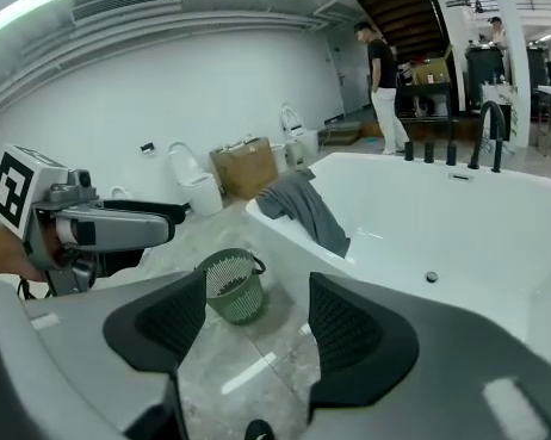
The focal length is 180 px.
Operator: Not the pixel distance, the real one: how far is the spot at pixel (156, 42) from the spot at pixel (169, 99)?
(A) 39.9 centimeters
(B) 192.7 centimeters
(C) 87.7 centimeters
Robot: C
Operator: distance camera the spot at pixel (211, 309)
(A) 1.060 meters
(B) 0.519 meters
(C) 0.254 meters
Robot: A
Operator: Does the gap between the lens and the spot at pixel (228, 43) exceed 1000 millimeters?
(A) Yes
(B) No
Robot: A
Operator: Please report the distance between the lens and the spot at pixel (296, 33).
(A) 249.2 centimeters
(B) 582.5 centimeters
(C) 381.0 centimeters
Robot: A
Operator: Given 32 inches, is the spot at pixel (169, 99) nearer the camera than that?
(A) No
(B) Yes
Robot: A
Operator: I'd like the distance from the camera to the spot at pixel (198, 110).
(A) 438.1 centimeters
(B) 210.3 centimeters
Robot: B
